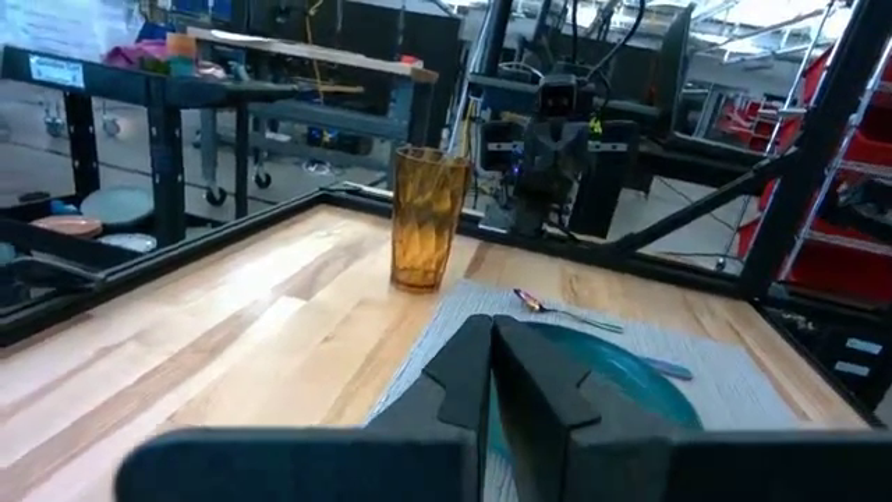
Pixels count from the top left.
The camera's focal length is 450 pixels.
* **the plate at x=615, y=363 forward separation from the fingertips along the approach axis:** 10.8 in
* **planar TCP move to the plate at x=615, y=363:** right by 5.8 in; down by 7.4 in
